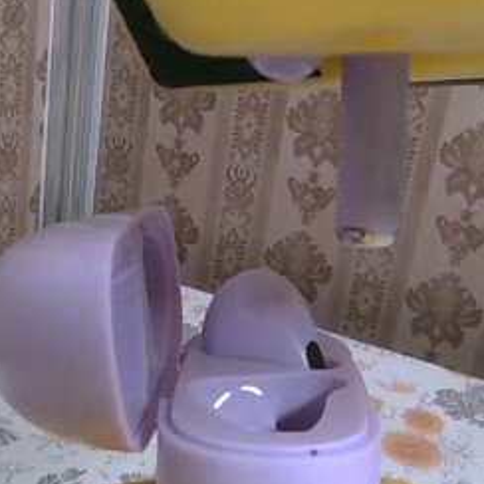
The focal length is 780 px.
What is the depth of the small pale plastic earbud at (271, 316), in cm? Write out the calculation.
Real size: about 1.3 cm
Edge pixels: (209, 308), (313, 323)
Apparent size = sqrt((313 - 209)^2 + (323 - 308)^2) = 105 px
Distance from the camera = focal length * real size / apparent size = 780 * 1.3 / 105 = 9.7 cm
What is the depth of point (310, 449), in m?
0.067
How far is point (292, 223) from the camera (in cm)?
73.2
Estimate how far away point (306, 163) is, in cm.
71.0
